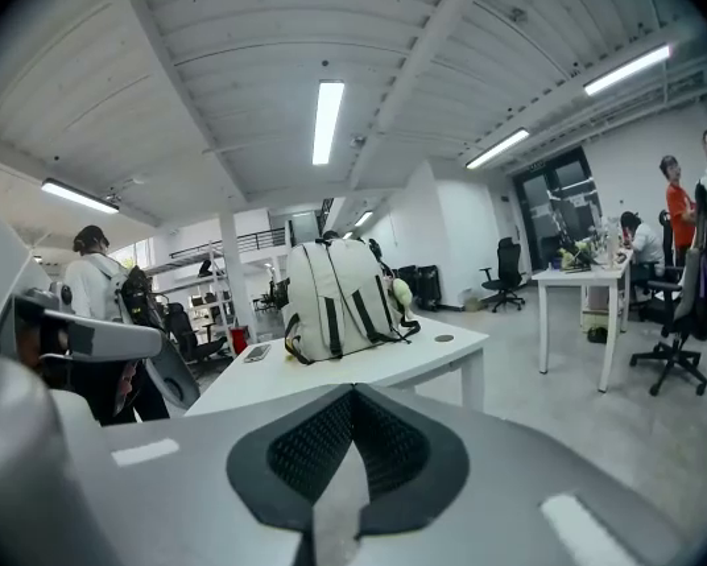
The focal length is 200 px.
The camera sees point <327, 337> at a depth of 0.54 metres.
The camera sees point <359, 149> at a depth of 2.72 metres.
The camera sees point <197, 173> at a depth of 2.14 metres.
